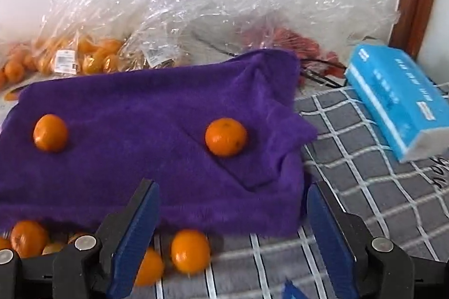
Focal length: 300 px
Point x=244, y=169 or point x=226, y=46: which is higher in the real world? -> point x=226, y=46
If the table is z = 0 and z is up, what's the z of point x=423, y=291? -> roughly 159 millimetres
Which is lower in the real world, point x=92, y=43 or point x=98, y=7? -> point x=92, y=43
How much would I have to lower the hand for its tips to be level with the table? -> roughly 123 millimetres
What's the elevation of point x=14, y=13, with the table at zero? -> roughly 102 millimetres
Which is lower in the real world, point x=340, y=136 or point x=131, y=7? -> point x=340, y=136
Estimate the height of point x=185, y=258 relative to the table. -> roughly 20 millimetres
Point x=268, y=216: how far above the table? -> roughly 20 millimetres
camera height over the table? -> roughly 236 millimetres
